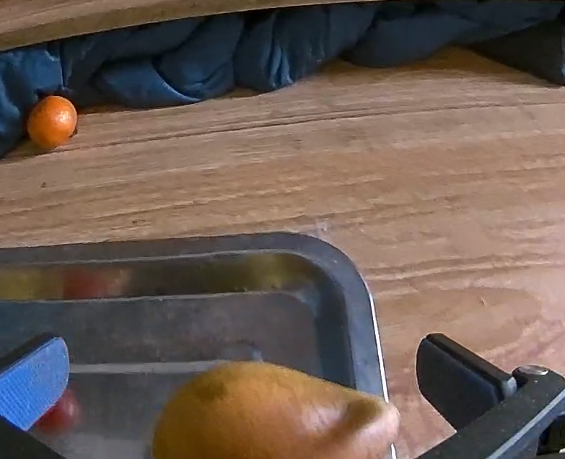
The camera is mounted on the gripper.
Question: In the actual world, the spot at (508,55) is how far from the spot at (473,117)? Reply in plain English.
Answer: Best guess: 6.2 cm.

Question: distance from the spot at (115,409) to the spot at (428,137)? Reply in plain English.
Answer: It comes to 19.9 cm.

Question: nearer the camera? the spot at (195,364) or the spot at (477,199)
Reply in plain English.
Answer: The spot at (195,364) is nearer.

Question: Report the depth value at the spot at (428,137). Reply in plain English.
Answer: I'd say 27.2 cm.

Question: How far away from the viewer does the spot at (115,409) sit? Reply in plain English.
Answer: It's 19.3 cm away.

